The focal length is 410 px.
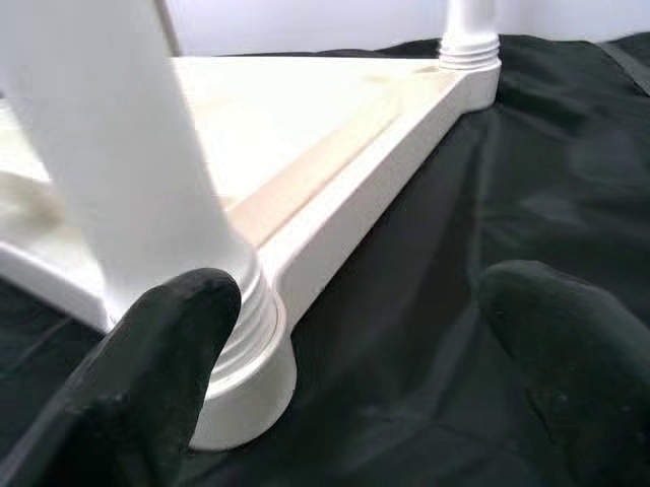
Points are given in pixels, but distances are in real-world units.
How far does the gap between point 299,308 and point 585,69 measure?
401 millimetres

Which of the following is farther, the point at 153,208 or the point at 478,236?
the point at 478,236

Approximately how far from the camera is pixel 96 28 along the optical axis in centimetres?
8.1

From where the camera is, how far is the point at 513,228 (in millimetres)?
214

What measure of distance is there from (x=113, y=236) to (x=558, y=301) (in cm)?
10.1

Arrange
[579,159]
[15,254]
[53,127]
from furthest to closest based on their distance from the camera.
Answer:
[579,159] → [15,254] → [53,127]

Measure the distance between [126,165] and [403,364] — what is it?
11.7 cm

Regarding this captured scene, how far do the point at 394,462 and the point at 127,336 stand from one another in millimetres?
98

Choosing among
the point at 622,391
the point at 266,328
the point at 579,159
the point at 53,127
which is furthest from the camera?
the point at 579,159

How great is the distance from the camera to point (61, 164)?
0.093 meters

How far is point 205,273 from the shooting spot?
0.094m

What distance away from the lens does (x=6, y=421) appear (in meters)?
0.151

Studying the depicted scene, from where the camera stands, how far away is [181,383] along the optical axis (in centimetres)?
6.9

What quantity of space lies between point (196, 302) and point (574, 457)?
7.1 centimetres

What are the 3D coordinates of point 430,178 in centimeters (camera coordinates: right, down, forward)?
(6.7, -3.9, 26.1)

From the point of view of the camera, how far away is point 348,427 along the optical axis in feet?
0.450

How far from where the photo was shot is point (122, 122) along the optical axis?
90 millimetres

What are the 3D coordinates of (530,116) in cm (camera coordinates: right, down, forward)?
(16.7, -10.0, 33.2)

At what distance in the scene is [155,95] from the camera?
9.3 centimetres

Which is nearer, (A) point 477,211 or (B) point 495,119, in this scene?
(A) point 477,211

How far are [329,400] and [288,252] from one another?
0.057m

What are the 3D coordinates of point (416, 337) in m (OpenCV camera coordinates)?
(0.037, 0.040, 0.165)
